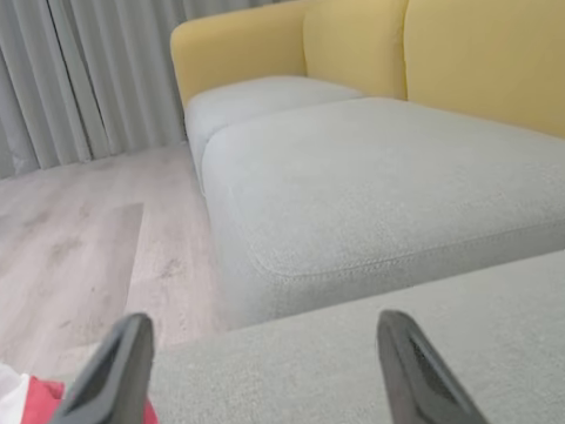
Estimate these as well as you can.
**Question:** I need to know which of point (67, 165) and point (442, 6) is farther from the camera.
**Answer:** point (67, 165)

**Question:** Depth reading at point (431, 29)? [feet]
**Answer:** about 4.8 ft

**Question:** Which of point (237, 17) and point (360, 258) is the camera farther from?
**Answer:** point (237, 17)

